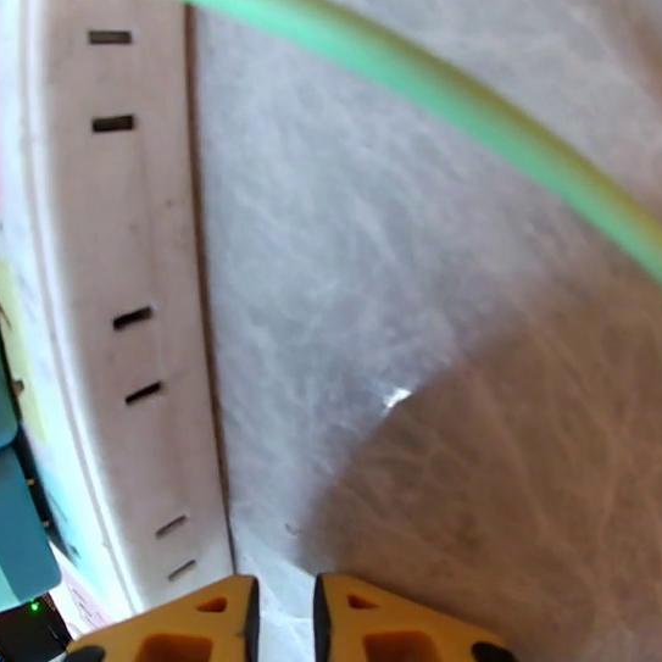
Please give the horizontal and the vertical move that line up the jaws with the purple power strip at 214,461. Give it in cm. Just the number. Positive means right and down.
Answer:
No purple power strip in view
